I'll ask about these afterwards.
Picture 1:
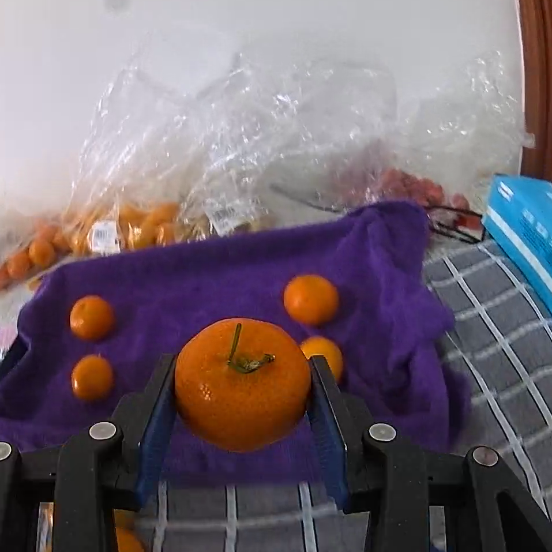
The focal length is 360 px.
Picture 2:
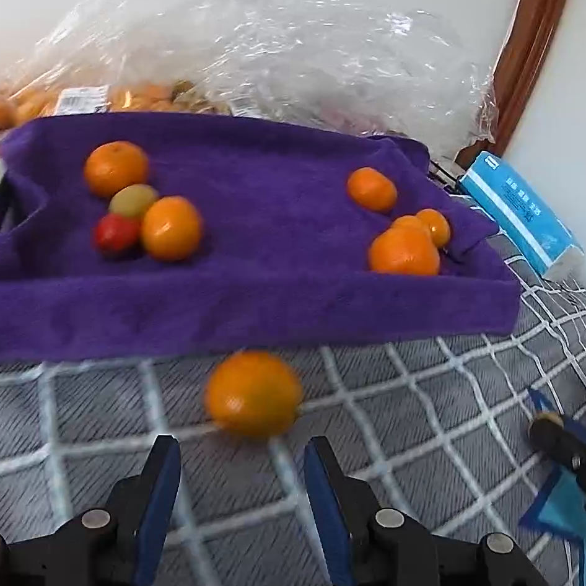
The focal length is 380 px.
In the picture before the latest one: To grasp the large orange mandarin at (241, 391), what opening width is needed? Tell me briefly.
Roughly 4.0 cm.
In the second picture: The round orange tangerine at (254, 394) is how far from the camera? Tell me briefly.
Approximately 12.8 cm.
